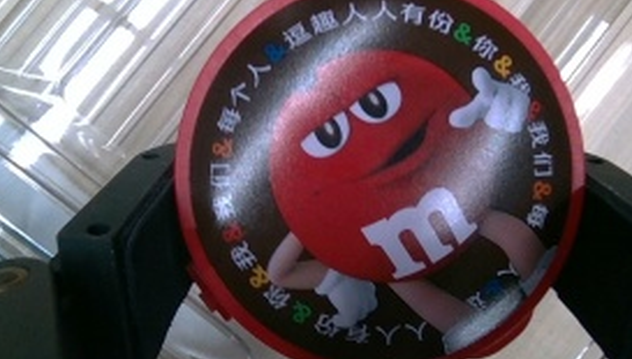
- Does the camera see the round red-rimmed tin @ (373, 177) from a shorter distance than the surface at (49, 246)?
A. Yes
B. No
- A
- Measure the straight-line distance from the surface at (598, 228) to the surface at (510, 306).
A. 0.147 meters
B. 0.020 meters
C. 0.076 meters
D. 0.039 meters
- B
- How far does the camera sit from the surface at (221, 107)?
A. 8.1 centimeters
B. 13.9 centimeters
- A
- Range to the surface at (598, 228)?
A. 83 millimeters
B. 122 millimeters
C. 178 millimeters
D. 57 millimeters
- A
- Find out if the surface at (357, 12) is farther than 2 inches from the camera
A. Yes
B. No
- A
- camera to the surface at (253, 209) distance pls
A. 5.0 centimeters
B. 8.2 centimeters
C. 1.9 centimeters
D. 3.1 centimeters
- B
